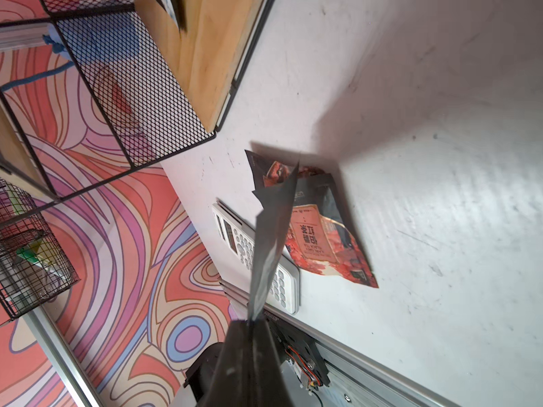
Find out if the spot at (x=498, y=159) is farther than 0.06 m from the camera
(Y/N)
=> Y.
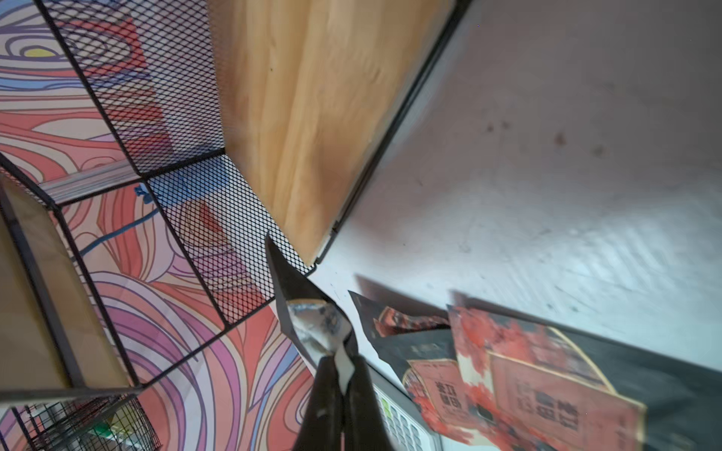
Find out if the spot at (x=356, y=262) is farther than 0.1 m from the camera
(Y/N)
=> Y.
